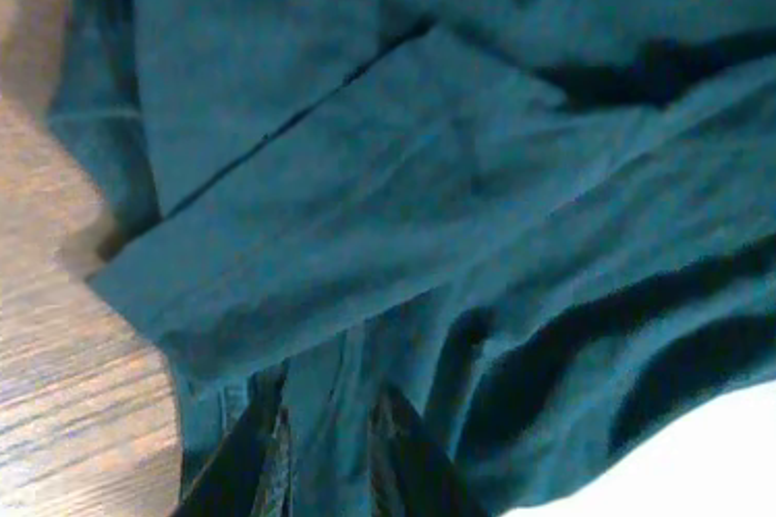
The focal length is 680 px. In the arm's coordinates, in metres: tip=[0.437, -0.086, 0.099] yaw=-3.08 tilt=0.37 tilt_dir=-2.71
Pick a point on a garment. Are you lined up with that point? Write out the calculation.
Garment: pixel (552, 171)
Going straight down, the gripper lands at: (205, 188)
Error right in the picture ≈ 0.116 m
Error up in the picture ≈ -0.006 m (measured parallel to the ground, though from here the point appears above the landing spot)
Picture right, in the arm's axes = (cos(yaw), sin(yaw)) = (cos(-3.08), sin(-3.08)) = (-0.998, -0.062)
Picture up, in the arm's axes = (-sin(yaw), cos(yaw)) = (0.062, -0.998)
Move = error right × picture right + error up × picture up = 0.116 × (-0.998, -0.062) + (-0.006) × (0.062, -0.998) = (-0.116, -0.001) m
Target = tip + move = (0.437, -0.086) + (-0.116, -0.001) = (0.321, -0.087) m
Length of the move = √((-0.116)² + (-0.001)²) = 0.116 m
Lined up (within 0.02 m)? 0.116 ≥ 0.02, so no
